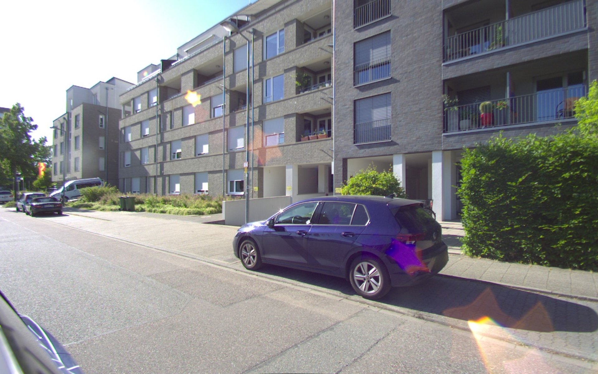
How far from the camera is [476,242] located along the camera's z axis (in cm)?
695

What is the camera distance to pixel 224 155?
23601 mm

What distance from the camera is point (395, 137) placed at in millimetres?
14450

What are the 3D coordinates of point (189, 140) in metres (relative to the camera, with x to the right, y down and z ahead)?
(-9.20, -3.84, 27.20)

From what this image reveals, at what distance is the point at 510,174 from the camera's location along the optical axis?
6557 mm

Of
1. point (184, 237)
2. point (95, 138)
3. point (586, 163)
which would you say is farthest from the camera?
point (95, 138)

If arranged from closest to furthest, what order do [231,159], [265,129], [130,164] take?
[265,129] → [231,159] → [130,164]

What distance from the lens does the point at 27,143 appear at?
1211 inches

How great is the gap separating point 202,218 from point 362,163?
965 cm

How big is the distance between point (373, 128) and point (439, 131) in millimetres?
3145

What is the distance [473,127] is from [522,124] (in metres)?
2.40

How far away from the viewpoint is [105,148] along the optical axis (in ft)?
141

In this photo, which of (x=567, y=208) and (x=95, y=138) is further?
(x=95, y=138)

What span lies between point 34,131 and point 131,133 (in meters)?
8.94

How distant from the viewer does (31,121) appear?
107 feet

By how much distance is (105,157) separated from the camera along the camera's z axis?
4299 centimetres

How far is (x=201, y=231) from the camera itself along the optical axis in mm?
12235

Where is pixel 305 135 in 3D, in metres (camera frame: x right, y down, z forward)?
(0.67, -2.93, 18.73)

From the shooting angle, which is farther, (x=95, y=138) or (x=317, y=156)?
(x=95, y=138)

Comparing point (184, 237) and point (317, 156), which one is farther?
point (317, 156)

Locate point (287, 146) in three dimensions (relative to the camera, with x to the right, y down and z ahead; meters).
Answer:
(-0.42, -2.39, 19.37)

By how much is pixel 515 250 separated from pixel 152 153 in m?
32.0

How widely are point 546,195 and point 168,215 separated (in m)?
19.3
